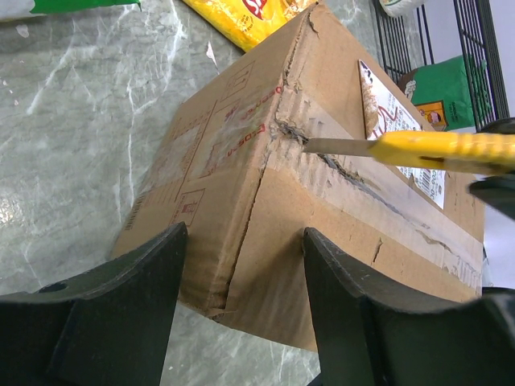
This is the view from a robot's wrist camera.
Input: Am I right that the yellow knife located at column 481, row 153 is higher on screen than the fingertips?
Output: yes
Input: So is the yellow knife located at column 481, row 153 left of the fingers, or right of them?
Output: right
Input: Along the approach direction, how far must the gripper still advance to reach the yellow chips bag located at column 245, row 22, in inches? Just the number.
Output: 11.7
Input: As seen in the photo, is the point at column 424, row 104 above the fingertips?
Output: yes
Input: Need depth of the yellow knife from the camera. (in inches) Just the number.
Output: 3.8
